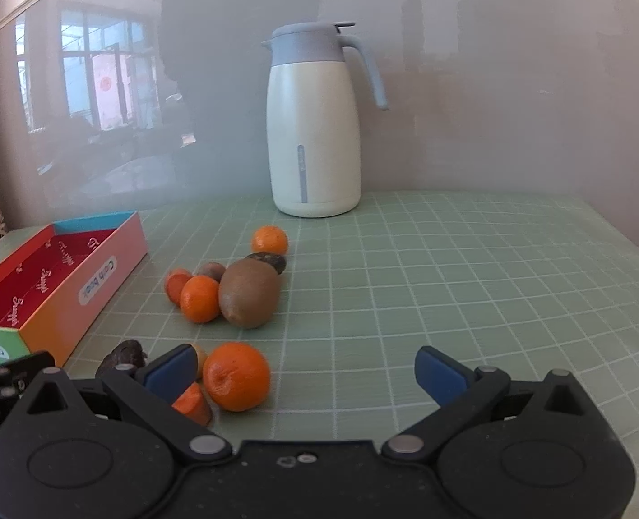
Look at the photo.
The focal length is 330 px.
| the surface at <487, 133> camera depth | 0.49 m |
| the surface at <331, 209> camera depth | 0.44 m |
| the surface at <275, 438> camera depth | 0.17 m |
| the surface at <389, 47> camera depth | 0.44 m |
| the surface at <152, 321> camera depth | 0.27 m |
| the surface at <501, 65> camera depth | 0.43 m |
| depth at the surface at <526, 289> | 0.28 m |
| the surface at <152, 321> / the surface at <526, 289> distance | 0.35 m |
